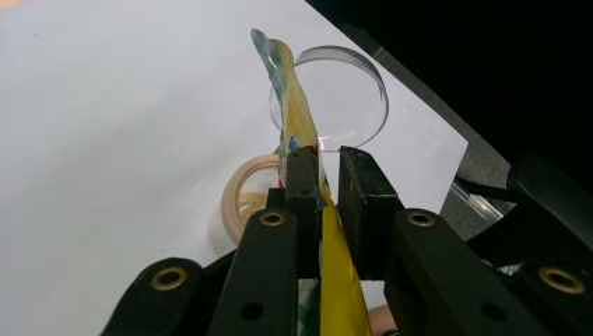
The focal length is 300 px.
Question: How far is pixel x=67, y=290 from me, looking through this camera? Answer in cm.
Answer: 23.2 cm

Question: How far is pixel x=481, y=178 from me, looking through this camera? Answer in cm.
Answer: 147.4 cm

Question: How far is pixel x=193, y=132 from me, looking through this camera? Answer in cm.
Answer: 31.9 cm

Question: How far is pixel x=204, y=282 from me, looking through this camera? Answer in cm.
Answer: 6.4 cm

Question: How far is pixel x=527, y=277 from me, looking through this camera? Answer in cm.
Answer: 6.2 cm

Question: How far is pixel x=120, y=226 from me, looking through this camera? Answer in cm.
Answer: 26.2 cm

